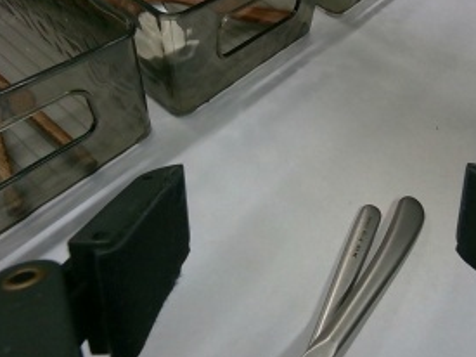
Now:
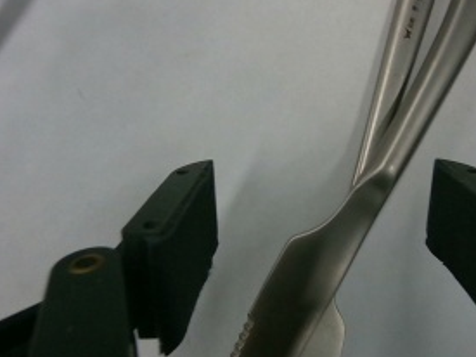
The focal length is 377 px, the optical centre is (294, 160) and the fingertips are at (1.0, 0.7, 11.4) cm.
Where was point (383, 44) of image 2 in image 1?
[339, 258]
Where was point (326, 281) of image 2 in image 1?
out of view
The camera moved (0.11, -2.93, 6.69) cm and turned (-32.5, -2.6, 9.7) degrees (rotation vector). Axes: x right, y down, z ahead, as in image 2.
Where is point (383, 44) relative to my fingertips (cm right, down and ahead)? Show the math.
In image 1: (339, 258)
Lens distortion: small
With the camera's turn undone = (339, 258) rotated by (32.5, 2.6, -9.7) degrees = (356, 28)
Disparity in x = 356 - 383 = -27 px
Pixels from centre = 356 - 294 = 62 px
Depth = (focal length * move right - pixels from centre * move ahead) / disparity = (377 * 0.11 - 62 * 6.69) / (-27) = (41.47 - 414.78) / (-27) = -373.31 / (-27) = 13.8 cm
Right of the camera = (x - centre x) * depth / focal length = (383 - 294) * 13.8 / 377 = 3.3 cm
Down from the camera = (y - centre y) * depth / focal length = (44 - 160) * 13.8 / 377 = -4.2 cm
From the fingertips = (right, down, depth) - fingertips = (3.3, -4.2, 13.8) - (1.0, 0.7, 11.4) = (2.3, -4.9, 2.4) cm
Is that point where the fingertips would close? no
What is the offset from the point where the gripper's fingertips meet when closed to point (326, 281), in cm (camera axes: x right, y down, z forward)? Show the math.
In image 1: out of view, so can't triangulate
Depth ≈ 12.0 cm
Right of the camera = (x - centre x) * depth / focal length = (326 - 294) * 12.0 / 377 = 1.0 cm
Down from the camera = (y - centre y) * depth / focal length = (281 - 160) * 12.0 / 377 = 3.9 cm
From the fingertips = (right, down, depth) - fingertips = (1.0, 3.9, 12.0) - (1.0, 0.7, 11.4) = (0.0, 3.2, 0.6) cm
Is that point where the fingertips would close? no
